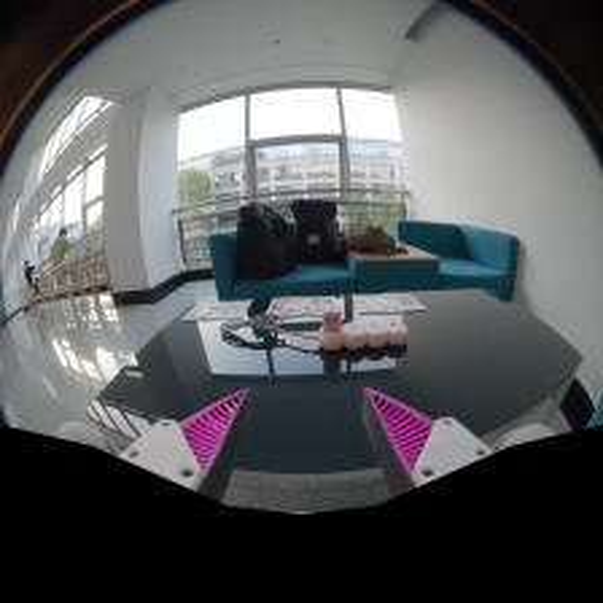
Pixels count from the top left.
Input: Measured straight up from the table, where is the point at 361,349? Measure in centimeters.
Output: approx. 0.0cm
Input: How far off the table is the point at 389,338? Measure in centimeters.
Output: approx. 2.0cm
